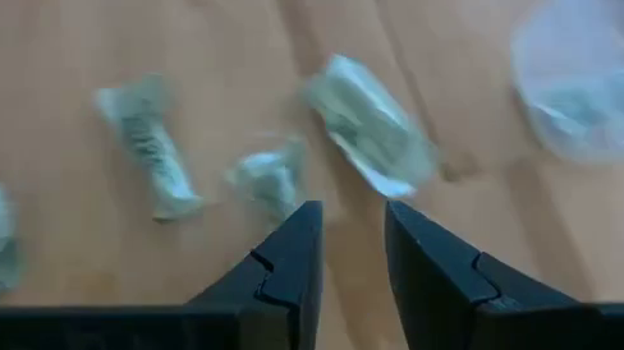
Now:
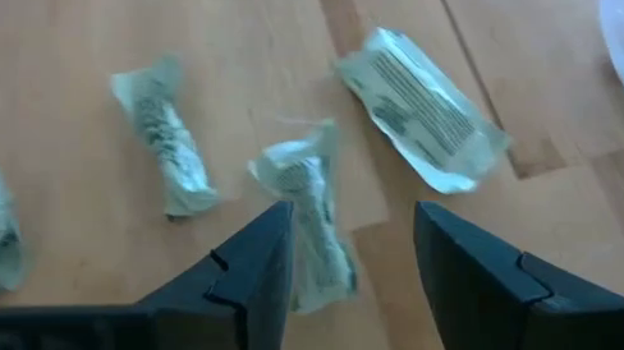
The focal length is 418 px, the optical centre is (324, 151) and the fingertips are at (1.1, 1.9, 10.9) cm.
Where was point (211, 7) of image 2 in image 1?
[184, 26]
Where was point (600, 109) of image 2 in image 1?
[508, 126]
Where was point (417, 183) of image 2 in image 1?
[367, 188]
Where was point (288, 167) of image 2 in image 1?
[263, 177]
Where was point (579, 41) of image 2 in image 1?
[496, 70]
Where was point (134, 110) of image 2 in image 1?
[121, 125]
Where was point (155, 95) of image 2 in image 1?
[143, 112]
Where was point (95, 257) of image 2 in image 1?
[90, 257]
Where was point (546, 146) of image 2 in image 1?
[467, 156]
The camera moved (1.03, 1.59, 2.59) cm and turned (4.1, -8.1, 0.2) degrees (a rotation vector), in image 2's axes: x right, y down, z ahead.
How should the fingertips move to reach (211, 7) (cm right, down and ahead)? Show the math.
In image 1: (184, 26)
Lens distortion: small
With the camera's turn undone = (184, 26) rotated by (-4.1, 8.1, -0.2) degrees = (249, 62)
Parallax in y = 62 − 7 = 55 px
Pixels from centre = 62 − 151 = -89 px
Depth = (focal length × move down − pixels from centre × move ahead) / parallax = (418 × 1.59 − (-89) × 2.59) / 55 = (664.62 − (-230.51)) / 55 = 895.13 / 55 = 16.3 cm
Right of the camera = (x − centre x) × depth / focal length = (211 − 324) × 16.3 / 418 = -4.4 cm
Down from the camera = (y − centre y) × depth / focal length = (7 − 151) × 16.3 / 418 = -5.6 cm
From the fingertips = (right, down, depth) − fingertips = (-4.4, -5.6, 16.3) − (1.1, 1.9, 10.9) = (-5.5, -7.5, 5.4) cm
Between the fingers? no
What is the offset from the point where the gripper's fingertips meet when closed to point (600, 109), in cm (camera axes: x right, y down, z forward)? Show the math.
In image 1: (508, 126)
Lens distortion: small
With the camera's turn undone = (508, 126) rotated by (-4.1, 8.1, -0.2) degrees = (583, 154)
Parallax in y = 154 − 109 = 45 px
Pixels from centre = 154 − 151 = 3 px
Depth = (focal length × move down − pixels from centre × move ahead) / parallax = (418 × 1.59 − 3 × 2.59) / 45 = (664.62 − 7.77) / 45 = 656.85 / 45 = 14.6 cm
Right of the camera ≈ 9.8 cm
Down from the camera ≈ -1.5 cm
From the fingertips = (right, down, depth) − fingertips = (9.8, -1.5, 14.6) − (1.1, 1.9, 10.9) = (8.7, -3.4, 3.7) cm
Between the fingers? no
